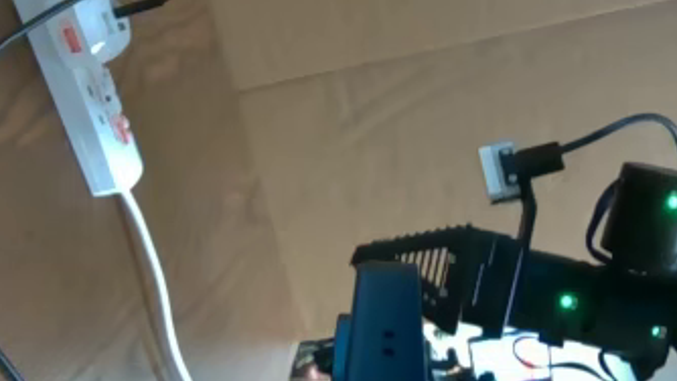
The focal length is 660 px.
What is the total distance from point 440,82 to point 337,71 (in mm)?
139

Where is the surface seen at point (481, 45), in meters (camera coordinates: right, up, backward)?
(0.185, 0.186, -0.856)

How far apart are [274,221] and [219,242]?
21.6 cm

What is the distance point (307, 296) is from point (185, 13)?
1.467 ft

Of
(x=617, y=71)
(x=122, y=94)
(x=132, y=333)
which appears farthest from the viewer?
(x=617, y=71)

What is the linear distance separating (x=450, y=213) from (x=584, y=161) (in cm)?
19.4

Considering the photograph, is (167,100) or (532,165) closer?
(532,165)

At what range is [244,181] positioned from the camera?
2.979ft

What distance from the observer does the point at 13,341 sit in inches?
16.23

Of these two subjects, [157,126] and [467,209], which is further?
[467,209]

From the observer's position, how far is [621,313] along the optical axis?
397 millimetres

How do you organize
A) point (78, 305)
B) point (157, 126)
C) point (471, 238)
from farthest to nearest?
point (157, 126) → point (78, 305) → point (471, 238)

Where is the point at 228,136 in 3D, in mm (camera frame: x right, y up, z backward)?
(-143, 69, -879)

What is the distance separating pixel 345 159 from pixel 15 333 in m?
0.58

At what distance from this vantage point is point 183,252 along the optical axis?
0.68 m

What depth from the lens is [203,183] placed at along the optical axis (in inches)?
29.99

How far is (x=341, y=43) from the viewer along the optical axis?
2.917 feet

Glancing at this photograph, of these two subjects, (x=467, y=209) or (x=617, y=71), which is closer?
(x=617, y=71)

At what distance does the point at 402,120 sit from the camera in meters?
0.90

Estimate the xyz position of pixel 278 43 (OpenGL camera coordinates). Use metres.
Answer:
(-0.079, 0.195, -0.904)

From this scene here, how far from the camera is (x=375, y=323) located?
10.3 cm

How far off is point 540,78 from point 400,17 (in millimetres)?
197

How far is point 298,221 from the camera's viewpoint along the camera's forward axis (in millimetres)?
979
